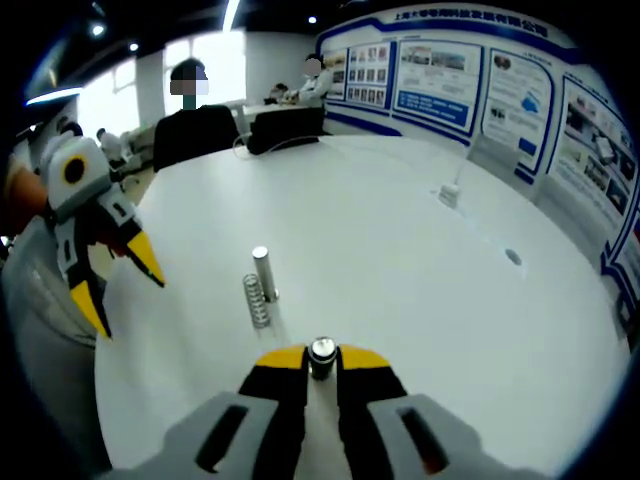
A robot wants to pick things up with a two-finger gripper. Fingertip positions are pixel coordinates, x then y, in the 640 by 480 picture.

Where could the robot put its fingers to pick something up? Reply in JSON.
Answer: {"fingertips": [[251, 260], [269, 304]]}

